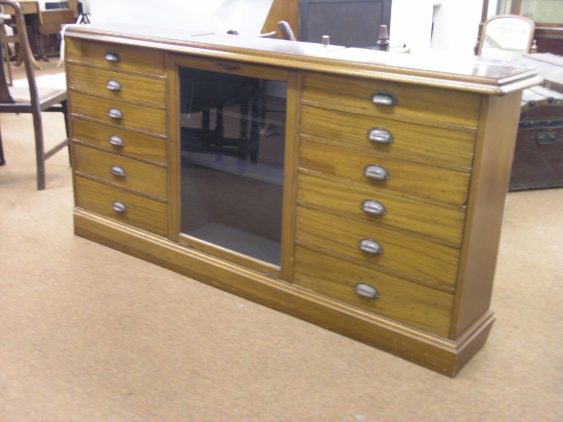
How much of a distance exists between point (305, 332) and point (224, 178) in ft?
2.08

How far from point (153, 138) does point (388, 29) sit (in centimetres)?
283

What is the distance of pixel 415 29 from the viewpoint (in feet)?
16.1

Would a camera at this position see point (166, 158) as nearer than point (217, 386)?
No

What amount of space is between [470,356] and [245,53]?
115 centimetres

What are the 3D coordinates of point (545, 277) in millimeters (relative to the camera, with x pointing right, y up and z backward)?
(1015, -254, -2410)

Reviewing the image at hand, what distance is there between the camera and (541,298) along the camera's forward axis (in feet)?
7.40

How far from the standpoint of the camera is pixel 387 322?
1.88 metres

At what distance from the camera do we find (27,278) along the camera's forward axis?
2.30 m

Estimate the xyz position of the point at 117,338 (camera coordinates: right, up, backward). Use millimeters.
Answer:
(-507, -395, -1945)

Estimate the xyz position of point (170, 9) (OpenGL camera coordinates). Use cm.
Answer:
(-69, 126, -392)

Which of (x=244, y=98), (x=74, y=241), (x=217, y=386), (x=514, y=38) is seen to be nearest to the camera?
(x=217, y=386)

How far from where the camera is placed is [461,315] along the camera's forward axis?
1767 millimetres

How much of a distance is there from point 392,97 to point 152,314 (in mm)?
1056

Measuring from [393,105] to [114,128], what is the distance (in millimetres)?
1194

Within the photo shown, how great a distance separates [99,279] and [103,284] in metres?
0.05

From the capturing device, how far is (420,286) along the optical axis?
1.79 m

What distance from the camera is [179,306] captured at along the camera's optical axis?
214 cm

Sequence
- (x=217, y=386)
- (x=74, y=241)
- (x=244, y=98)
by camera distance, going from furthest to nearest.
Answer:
1. (x=74, y=241)
2. (x=244, y=98)
3. (x=217, y=386)

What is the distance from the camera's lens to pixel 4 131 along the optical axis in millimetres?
4273

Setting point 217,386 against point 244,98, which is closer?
point 217,386

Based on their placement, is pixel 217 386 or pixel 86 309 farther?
pixel 86 309

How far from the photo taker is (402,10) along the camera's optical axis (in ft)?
15.5
